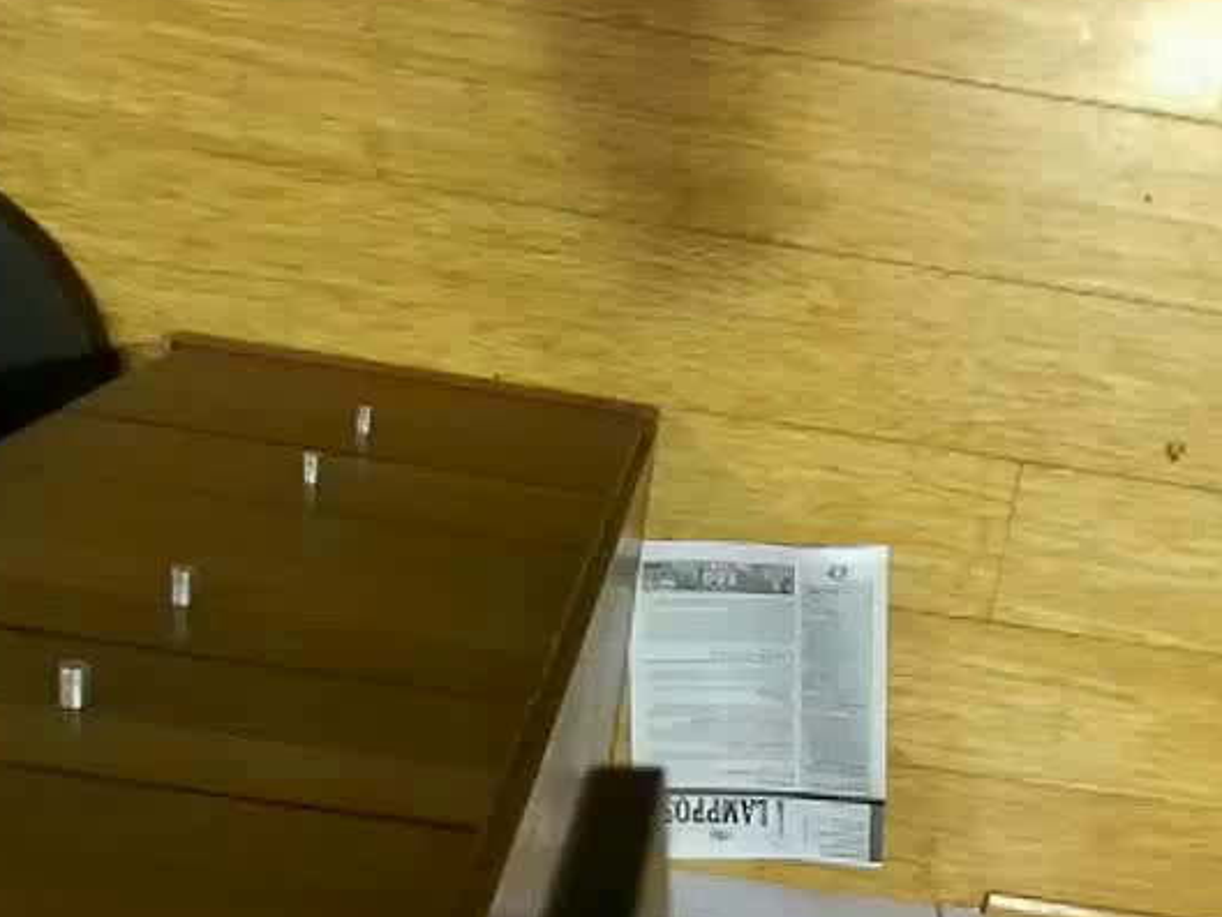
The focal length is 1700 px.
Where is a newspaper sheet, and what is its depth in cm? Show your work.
Pixel: (756, 640)
Endpoints: (753, 857), (765, 545)
Span in the image = sqrt((765 - 753)**2 + (857 - 545)**2) = 312 px
Actual span ~ 27.6 cm
Distance from the camera = focal length * actual span / span in the image = 1700 * 27.6 / 312 = 150.4 cm
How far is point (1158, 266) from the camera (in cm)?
129.6
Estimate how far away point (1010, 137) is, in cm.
126.2
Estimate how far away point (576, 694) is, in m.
0.851
